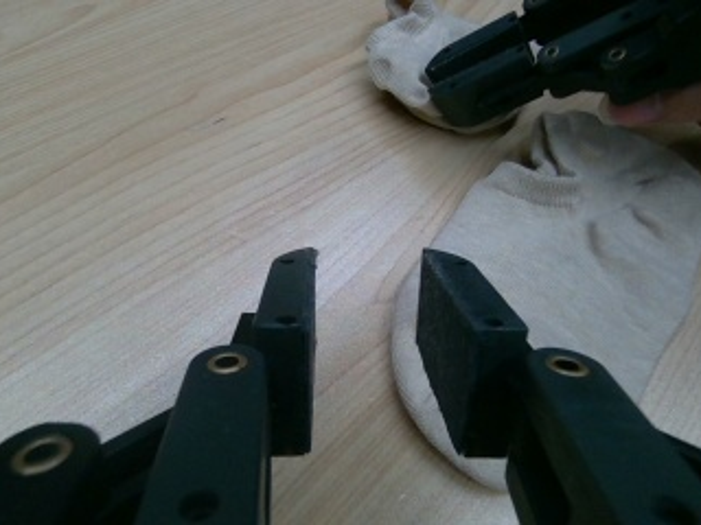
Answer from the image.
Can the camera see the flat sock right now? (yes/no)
Yes.
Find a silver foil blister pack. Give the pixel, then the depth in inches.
I'd need a view that shows the silver foil blister pack, and this one doesn't.
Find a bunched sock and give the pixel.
x=412, y=55
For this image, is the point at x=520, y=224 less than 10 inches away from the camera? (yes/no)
Yes.
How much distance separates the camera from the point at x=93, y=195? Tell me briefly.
6.7 inches or so.
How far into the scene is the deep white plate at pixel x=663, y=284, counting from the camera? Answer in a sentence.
No deep white plate in view, so I can't say.
